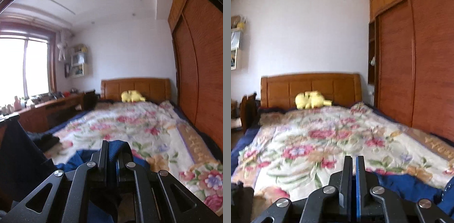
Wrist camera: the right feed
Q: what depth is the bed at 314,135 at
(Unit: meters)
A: I'd say 1.106m.
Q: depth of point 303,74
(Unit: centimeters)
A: Its depth is about 193.6cm.
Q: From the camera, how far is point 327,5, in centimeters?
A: Maybe 180.7cm.
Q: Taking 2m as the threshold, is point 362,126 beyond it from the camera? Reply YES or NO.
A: NO
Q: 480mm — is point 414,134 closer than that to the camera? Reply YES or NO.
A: NO
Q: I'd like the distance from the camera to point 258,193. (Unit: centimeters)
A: It's about 45.9cm away.
